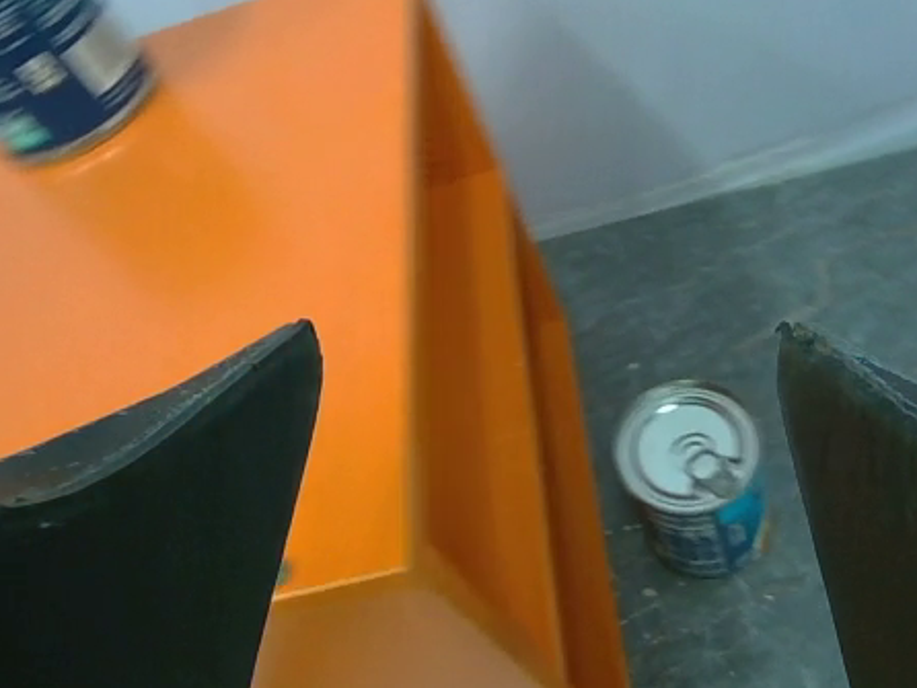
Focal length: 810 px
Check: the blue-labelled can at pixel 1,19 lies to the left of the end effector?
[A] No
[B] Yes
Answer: B
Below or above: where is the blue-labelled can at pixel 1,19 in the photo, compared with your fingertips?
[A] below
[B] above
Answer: B
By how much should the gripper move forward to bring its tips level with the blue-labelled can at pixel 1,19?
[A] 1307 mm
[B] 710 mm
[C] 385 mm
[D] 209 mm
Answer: D
